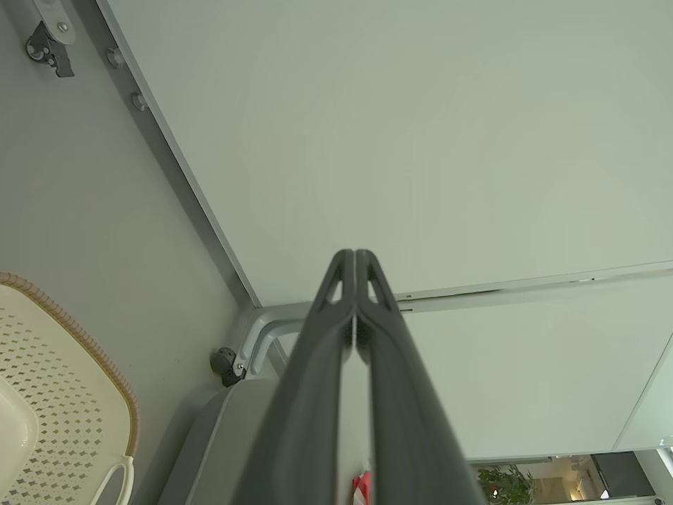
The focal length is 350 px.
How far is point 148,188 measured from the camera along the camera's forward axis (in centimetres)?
71.8

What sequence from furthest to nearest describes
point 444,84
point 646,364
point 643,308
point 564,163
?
point 646,364
point 643,308
point 564,163
point 444,84

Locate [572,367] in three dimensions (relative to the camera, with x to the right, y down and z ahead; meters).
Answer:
(0.732, 0.359, 1.040)

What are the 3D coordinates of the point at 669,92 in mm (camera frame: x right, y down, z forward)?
(579, -278, 549)

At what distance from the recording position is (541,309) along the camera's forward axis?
904 millimetres

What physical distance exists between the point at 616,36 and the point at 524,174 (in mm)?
265

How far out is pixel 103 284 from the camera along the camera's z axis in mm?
586

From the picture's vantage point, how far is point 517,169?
0.67 m

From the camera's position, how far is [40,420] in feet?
1.44

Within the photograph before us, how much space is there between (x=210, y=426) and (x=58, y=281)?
1.219ft

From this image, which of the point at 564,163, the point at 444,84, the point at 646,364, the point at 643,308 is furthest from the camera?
the point at 646,364

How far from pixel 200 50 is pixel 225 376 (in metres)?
0.72

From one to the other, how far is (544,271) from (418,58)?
593 millimetres

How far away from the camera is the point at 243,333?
1.01 meters

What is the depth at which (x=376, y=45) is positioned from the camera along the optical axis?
56.1cm

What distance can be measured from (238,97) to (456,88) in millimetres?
395

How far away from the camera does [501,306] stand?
91.1cm

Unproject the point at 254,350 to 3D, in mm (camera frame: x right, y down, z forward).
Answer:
(-222, 265, 942)

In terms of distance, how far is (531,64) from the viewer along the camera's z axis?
555 millimetres

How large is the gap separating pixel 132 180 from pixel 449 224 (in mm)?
670

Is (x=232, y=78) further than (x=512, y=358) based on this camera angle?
No

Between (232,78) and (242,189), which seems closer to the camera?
(232,78)

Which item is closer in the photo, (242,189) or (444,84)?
(444,84)
